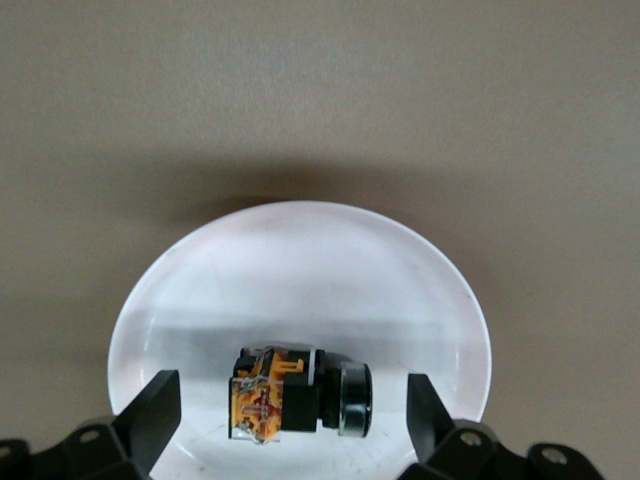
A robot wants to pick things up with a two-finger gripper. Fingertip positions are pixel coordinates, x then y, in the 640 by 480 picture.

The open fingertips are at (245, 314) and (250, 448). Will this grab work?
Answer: Yes

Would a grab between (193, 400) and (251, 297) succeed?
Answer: No

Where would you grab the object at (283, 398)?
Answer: [[217, 359], [376, 405]]

